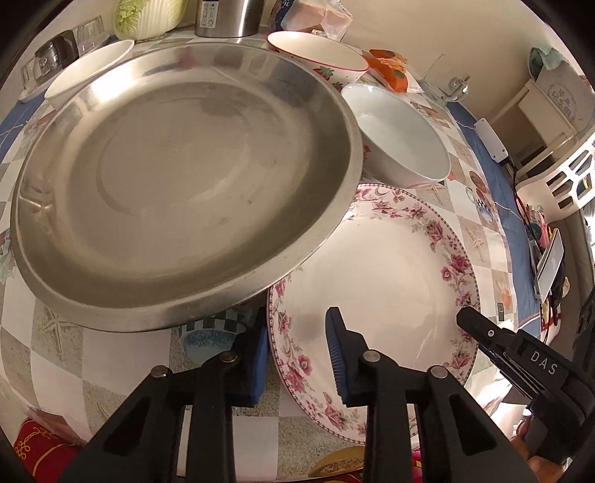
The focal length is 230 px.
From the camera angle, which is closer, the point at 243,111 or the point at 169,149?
the point at 169,149

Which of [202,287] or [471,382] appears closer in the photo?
[202,287]

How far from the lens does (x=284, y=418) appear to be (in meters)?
0.11

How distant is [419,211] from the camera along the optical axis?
0.17 metres

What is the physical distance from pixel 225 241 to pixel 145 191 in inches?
2.38

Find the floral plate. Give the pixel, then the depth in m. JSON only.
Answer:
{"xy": [379, 275], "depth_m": 0.158}

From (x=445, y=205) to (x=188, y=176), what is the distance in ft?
0.84

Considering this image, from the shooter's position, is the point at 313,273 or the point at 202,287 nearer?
the point at 202,287

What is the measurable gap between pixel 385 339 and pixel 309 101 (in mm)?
179

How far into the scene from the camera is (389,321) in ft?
0.49

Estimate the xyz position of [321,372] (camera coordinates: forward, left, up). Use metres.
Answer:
(0.123, -0.015, -0.070)

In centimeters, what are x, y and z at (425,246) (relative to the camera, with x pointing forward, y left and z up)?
(17.4, -11.0, 0.8)

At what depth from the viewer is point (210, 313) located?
0.07 m

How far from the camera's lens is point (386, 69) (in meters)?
0.26

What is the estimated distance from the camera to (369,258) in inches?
6.28

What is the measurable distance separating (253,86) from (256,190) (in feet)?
0.35

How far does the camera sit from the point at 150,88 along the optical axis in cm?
12.7

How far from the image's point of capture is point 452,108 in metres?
0.38
